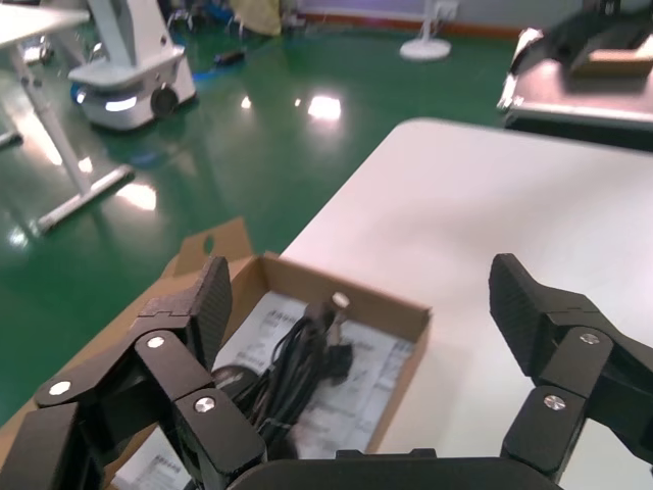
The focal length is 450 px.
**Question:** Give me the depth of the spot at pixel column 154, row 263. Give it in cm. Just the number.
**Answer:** 177.2

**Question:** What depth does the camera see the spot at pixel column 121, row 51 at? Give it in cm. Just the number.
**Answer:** 257.7

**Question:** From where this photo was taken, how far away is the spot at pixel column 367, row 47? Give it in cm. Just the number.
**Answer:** 355.1

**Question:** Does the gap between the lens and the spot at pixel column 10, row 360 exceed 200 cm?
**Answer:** No

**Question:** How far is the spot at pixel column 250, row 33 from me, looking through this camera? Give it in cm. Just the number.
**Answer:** 385.3

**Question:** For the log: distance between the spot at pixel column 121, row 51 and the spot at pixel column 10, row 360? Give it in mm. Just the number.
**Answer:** 1884

